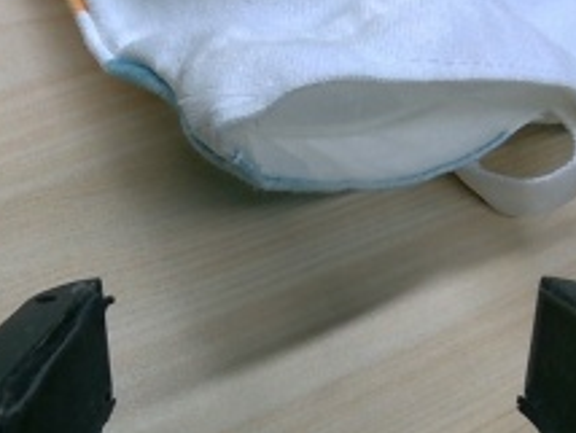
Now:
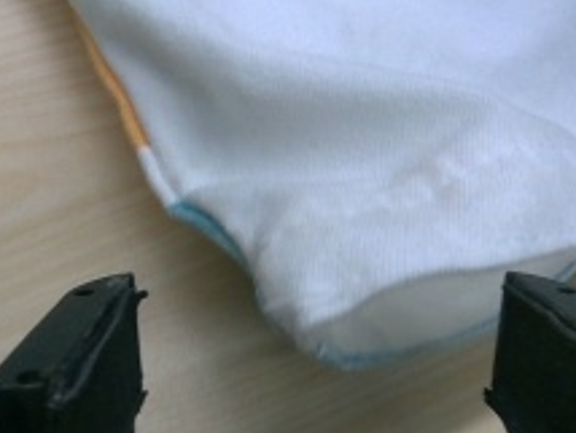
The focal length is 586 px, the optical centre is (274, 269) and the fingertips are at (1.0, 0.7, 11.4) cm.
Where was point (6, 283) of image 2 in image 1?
out of view
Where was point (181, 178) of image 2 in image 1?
[118, 38]
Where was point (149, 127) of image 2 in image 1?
out of view
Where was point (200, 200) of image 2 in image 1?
[133, 50]
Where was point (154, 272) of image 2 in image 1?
[101, 151]
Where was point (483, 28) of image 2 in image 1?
out of view
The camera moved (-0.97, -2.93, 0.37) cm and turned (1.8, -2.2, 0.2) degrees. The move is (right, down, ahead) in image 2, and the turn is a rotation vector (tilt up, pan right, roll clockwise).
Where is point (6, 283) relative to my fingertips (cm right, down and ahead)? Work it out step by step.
Same point in image 1: out of view, so can't triangulate
Depth by eye ≈ 16.2 cm
Right of the camera = (x − centre x) × depth / focal length = (6 − 274) × 16.2 / 586 = -7.4 cm
Down from the camera = (y − centre y) × depth / focal length = (283 − 269) × 16.2 / 586 = 0.4 cm
Offset = (right, down, depth) − fingertips = (-7.4, 0.4, 16.2) − (1.0, 0.7, 11.4) = (-8.4, -0.3, 4.8) cm
Would the fingertips close on that exact spot? no
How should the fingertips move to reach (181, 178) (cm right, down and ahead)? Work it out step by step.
Same point in image 1: (118, 38)
Lens distortion: small
With the camera's turn undone = (118, 38) rotated by (-1.8, 2.2, -0.2) degrees = (143, 62)
Shift in y = 62 − 178 = -116 px
Pixels from centre = 62 − 269 = -207 px
Depth = (focal length × move down − pixels from centre × move ahead) / shift = (586 × (-2.93) − (-207) × 0.37) / (-116) = (-1716.98 − (-76.59)) / (-116) = -1640.39 / (-116) = 14.1 cm
Right of the camera = (x − centre x) × depth / focal length = (181 − 274) × 14.1 / 586 = -2.2 cm
Down from the camera = (y − centre y) × depth / focal length = (178 − 269) × 14.1 / 586 = -2.2 cm
Offset = (right, down, depth) − fingertips = (-2.2, -2.2, 14.1) − (1.0, 0.7, 11.4) = (-3.2, -2.9, 2.7) cm
Would the fingertips close on that exact spot? no
